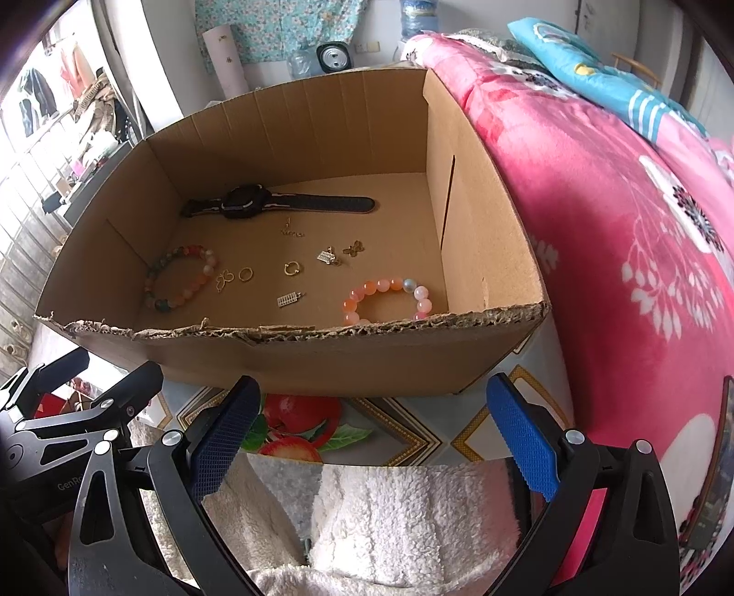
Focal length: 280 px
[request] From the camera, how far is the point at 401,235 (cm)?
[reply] 22.1cm
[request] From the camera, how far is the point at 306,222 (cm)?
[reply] 23.7cm
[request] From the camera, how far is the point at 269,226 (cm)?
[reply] 24.0cm
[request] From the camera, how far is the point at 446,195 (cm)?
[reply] 17.0cm
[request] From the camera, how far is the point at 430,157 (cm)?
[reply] 22.3cm
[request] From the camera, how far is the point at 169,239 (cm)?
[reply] 24.8cm
